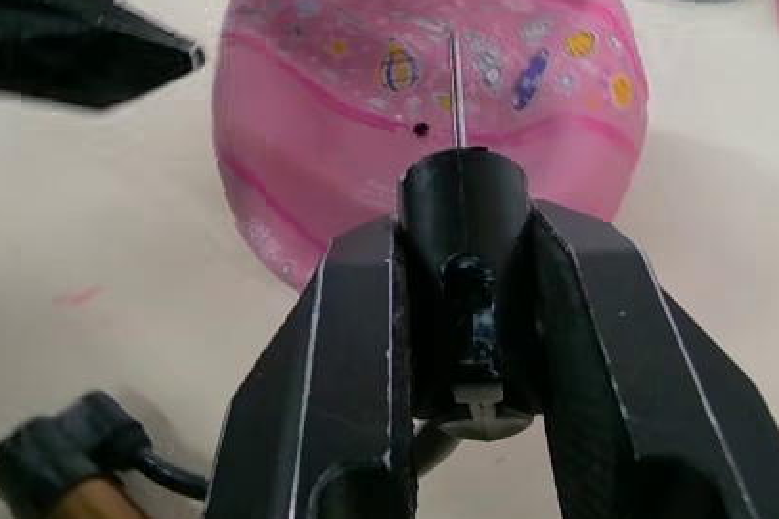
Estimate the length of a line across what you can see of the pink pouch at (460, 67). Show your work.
True size ~ 15.6 cm
Edge pixels: (215, 121), (630, 30)
Size in pixels = sqrt((630 - 215)**2 + (121 - 30)**2) = 425 px
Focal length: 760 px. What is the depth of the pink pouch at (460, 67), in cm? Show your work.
Depth = focal length * true size / size in pixels = 760 * 15.6 / 425 = 27.9 cm
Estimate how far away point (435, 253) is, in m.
0.085
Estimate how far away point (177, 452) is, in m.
0.267
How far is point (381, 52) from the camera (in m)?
0.308
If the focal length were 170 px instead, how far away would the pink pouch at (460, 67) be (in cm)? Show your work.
Depth = focal length * true size / size in pixels = 170 * 15.6 / 425 = 6.2 cm
